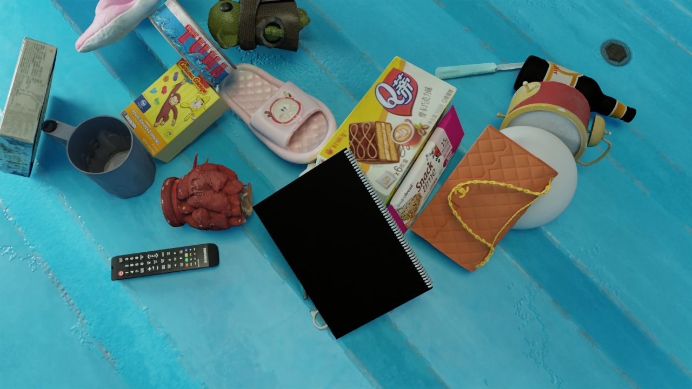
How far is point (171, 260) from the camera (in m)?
0.676
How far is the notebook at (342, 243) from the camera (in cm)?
63.7
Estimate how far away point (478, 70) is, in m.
0.801
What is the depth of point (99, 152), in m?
0.643
